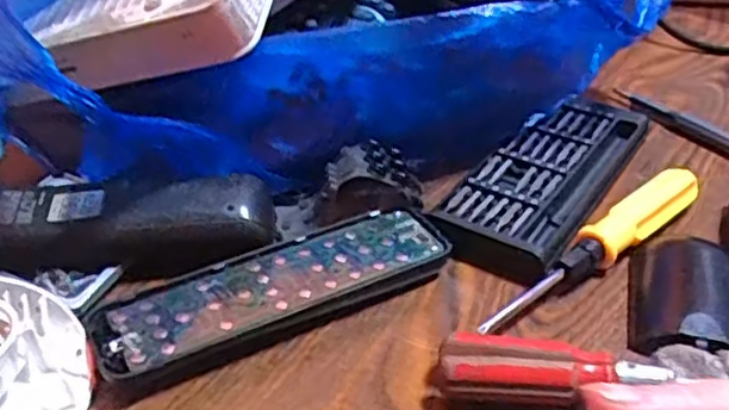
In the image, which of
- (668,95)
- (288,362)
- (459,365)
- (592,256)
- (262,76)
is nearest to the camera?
(459,365)

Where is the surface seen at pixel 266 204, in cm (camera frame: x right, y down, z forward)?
(-4.7, 0.0, 35.7)

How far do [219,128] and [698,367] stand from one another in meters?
0.25

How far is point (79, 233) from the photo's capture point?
1.091ft

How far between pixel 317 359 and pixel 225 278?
5.4 centimetres

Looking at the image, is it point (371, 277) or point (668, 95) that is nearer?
point (371, 277)

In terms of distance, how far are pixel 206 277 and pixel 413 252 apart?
0.09 meters

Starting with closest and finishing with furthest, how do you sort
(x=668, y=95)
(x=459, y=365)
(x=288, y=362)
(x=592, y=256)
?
(x=459, y=365), (x=288, y=362), (x=592, y=256), (x=668, y=95)

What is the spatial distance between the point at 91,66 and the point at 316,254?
149mm

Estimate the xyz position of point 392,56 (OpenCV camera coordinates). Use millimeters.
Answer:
(14, -74, 374)

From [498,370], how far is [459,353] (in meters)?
0.02

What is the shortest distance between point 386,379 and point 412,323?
0.107 ft

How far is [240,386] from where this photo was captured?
29.4 centimetres

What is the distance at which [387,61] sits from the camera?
37.6 cm

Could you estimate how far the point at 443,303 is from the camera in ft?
1.09

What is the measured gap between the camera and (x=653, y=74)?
1.653ft

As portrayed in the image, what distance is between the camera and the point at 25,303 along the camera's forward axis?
11.64 inches

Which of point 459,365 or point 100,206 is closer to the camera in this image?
point 459,365

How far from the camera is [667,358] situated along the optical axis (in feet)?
0.96

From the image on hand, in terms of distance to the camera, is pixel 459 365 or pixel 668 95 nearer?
pixel 459 365

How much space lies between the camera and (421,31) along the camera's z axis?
0.36m

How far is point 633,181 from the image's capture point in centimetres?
41.1

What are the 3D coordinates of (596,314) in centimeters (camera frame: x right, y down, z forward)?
(10.0, 4.7, 32.6)
